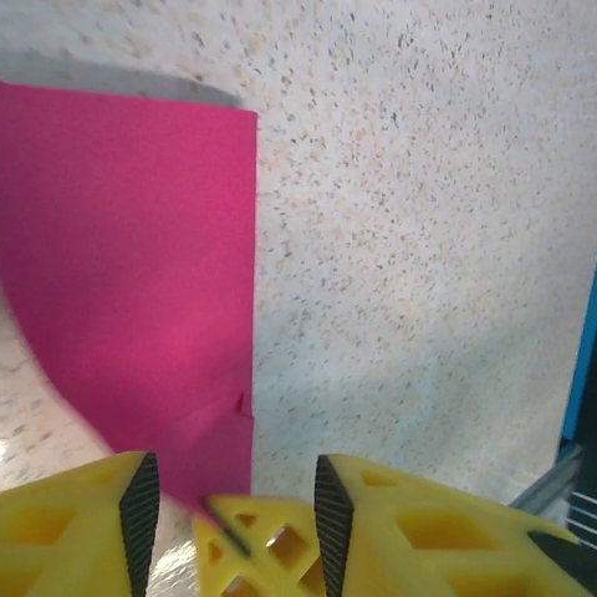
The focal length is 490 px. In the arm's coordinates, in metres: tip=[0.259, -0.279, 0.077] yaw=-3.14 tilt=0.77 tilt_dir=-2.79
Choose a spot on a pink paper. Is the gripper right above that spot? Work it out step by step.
Pink paper: at (118, 199)
Going straight down, the gripper lands at: (85, 376)
Offset right in the image ~ 0.012 m
Offset up in the image ~ 0.051 m
Image right, in the arm's axes = (cos(yaw), sin(yaw)) = (cos(-3.14), sin(-3.14)) = (-1.000, -0.002)
Image up, in the arm's axes = (-sin(yaw), cos(yaw)) = (0.002, -1.000)
Move = offset right * image right + offset up * image up = 0.012 * (-1.000, -0.002) + 0.051 * (0.002, -1.000) = (-0.012, -0.051) m
Goal = tip + move = (0.259, -0.279) + (-0.012, -0.051) = (0.247, -0.330) m
Length of the move = sqrt((-0.012)**2 + (-0.051)**2) = 0.052 m
Lined up (within 0.02 m)? 0.052 >= 0.02, so no
